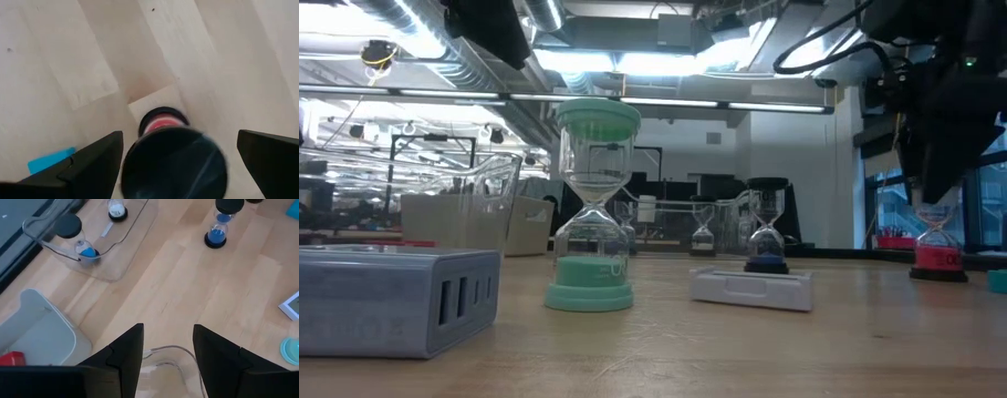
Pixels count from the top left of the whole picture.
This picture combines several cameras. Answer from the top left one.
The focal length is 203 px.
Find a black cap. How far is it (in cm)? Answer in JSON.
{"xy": [174, 171], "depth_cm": 8.1}
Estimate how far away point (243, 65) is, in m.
0.184
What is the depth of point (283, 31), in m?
0.183
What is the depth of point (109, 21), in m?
0.176
